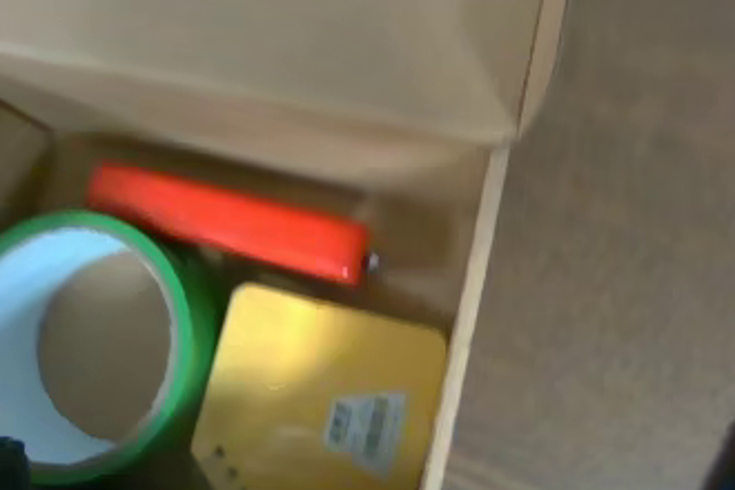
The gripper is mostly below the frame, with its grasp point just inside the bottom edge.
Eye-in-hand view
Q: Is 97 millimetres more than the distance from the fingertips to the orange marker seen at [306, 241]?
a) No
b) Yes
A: a) No
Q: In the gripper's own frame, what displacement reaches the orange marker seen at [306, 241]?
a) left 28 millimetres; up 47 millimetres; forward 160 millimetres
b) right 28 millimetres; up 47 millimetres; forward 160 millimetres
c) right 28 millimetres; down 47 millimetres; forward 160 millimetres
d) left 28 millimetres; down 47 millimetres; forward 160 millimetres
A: d) left 28 millimetres; down 47 millimetres; forward 160 millimetres
